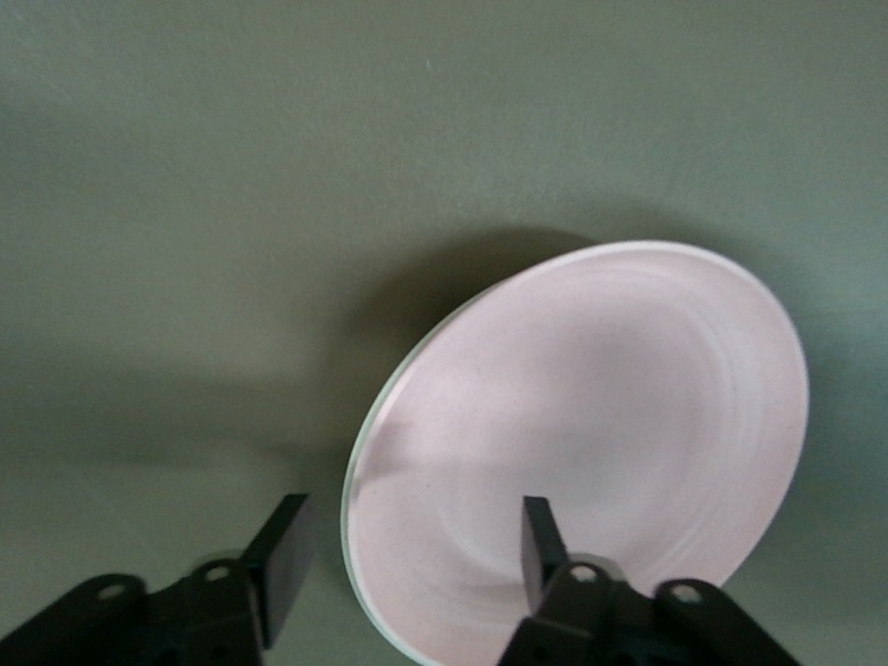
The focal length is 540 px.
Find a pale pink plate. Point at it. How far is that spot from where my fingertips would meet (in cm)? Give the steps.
Where the fingertips would meet: pixel (414, 542), depth ≈ 16.4 cm
Pale pink plate: pixel (598, 429), depth ≈ 22.2 cm
Ahead = object depth - fingertip depth = 22.2 - 16.4 = 5.8 cm
Right of the fingertips ≈ 7.2 cm
Down from the fingertips ≈ -2.5 cm
Straight-line distance = √(ahead² + right² + down²) = √(5.8² + 7.2² + (-2.5)²) = 9.6 cm
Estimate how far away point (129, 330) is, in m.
0.174
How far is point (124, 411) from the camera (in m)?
0.181
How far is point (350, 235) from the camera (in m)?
0.185
